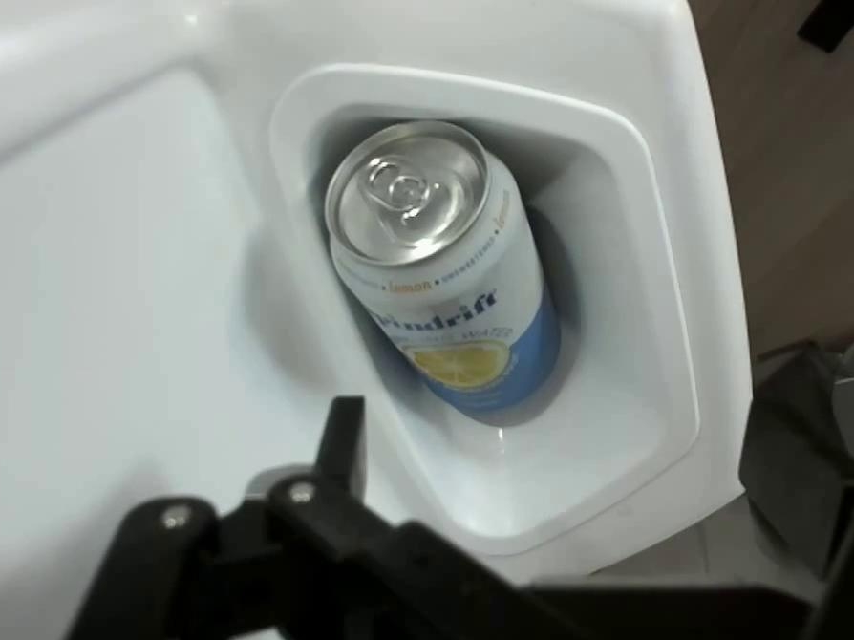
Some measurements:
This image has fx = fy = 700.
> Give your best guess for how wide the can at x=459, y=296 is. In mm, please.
67
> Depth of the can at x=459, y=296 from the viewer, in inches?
9.5
